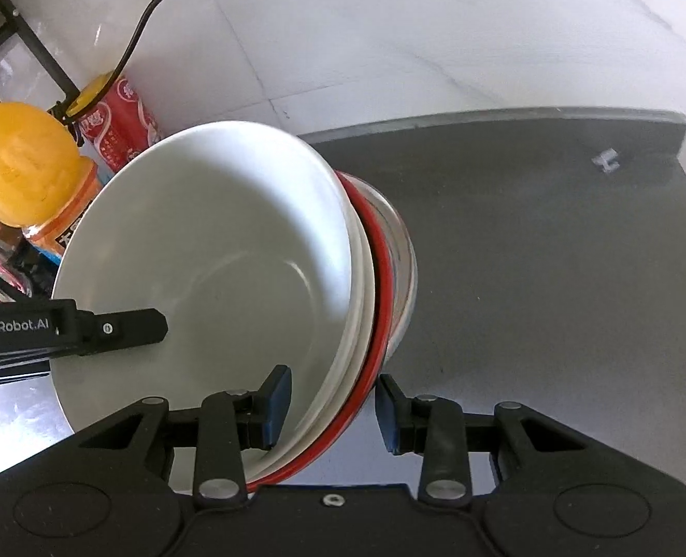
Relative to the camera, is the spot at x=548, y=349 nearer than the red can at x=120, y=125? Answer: yes
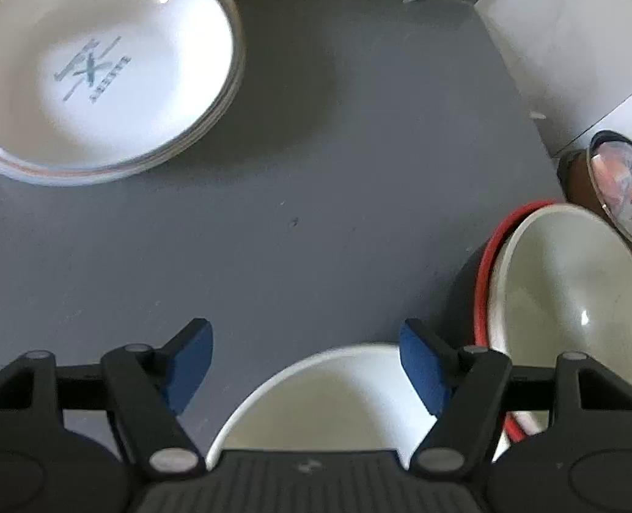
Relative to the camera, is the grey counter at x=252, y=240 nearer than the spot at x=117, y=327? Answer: no
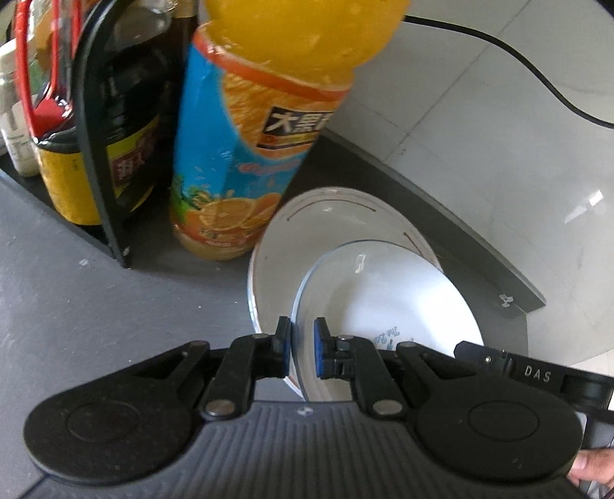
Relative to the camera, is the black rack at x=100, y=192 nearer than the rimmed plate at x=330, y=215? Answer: yes
